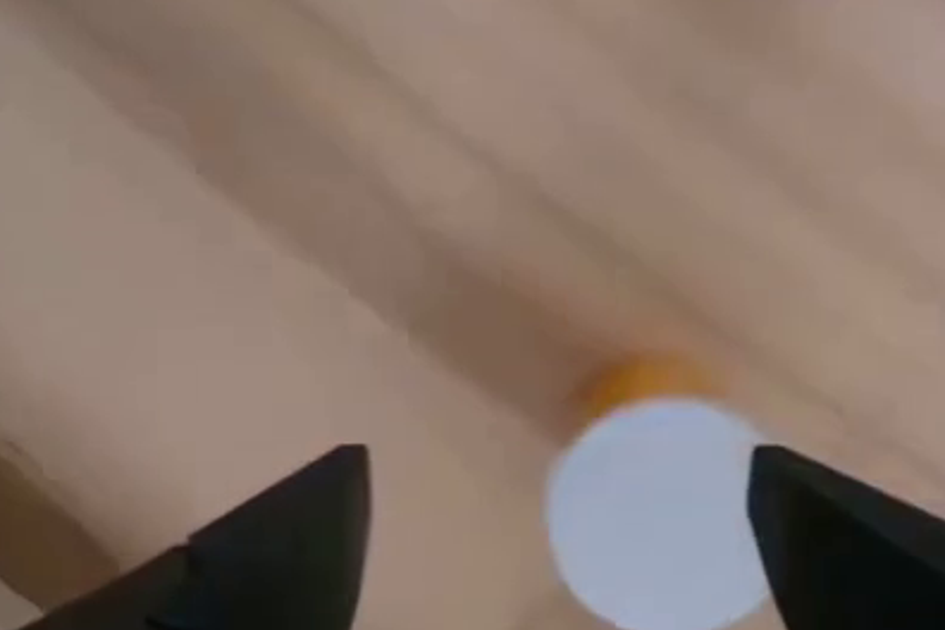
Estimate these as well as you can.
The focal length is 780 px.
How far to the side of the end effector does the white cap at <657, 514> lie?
Right: 0.02 m
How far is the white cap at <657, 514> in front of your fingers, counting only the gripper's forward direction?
0.03 m
